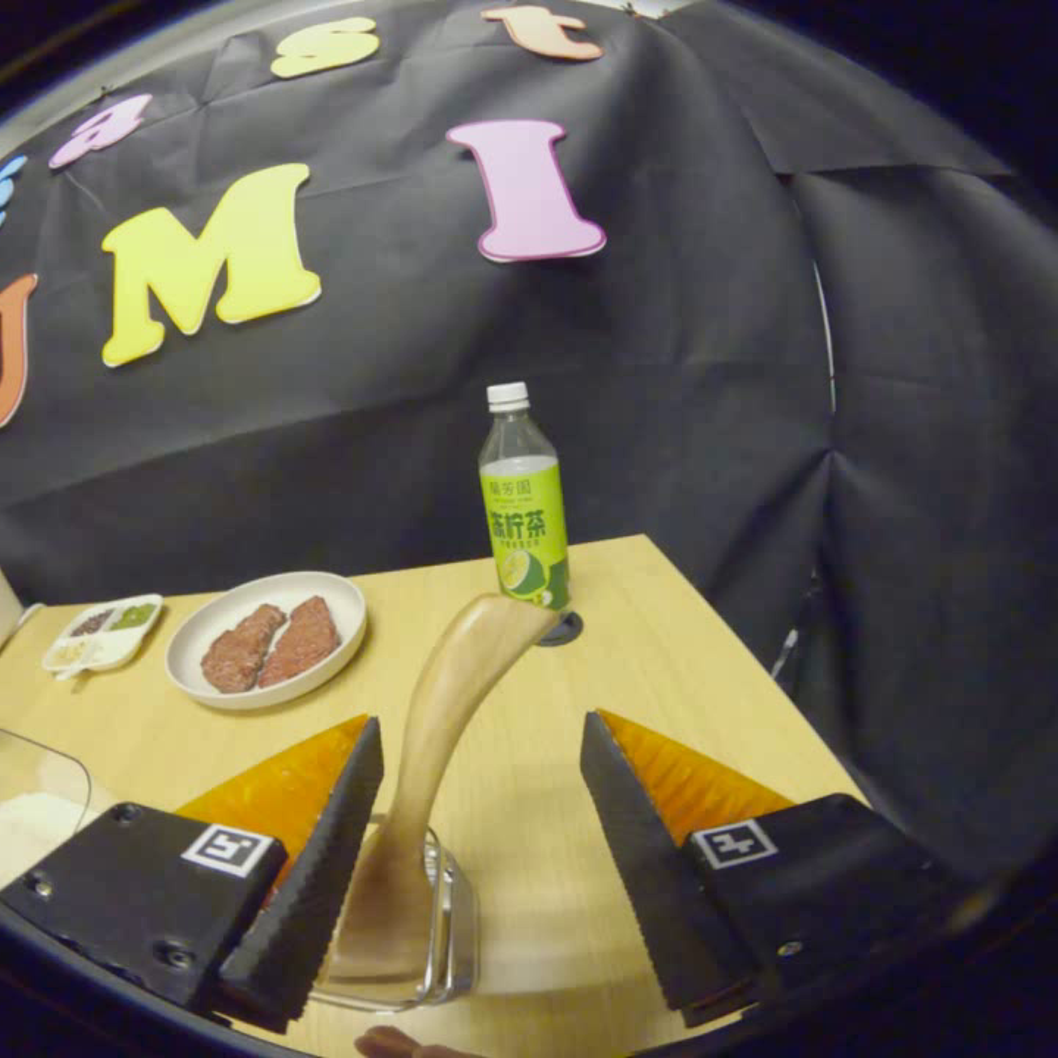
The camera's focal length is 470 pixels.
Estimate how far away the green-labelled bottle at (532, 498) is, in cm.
34.9
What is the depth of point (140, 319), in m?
0.474
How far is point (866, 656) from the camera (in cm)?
55.8
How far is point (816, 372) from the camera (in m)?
0.539
